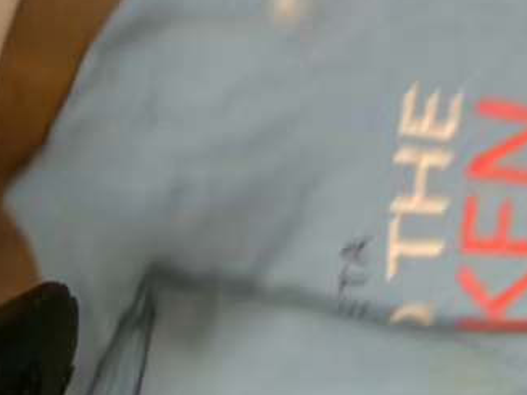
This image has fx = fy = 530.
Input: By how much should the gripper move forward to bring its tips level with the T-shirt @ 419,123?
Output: roughly 0.177 m
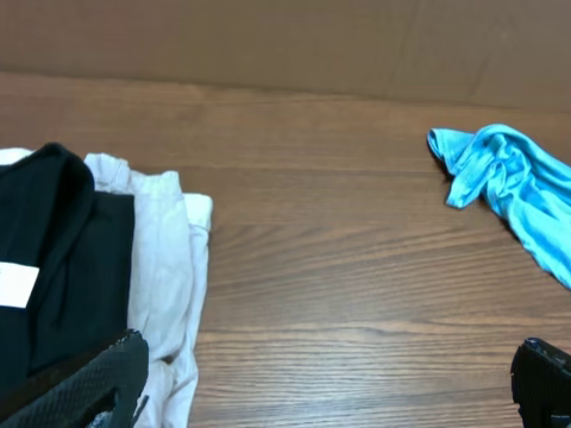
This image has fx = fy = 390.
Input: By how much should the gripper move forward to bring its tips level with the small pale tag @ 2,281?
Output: roughly 0.123 m
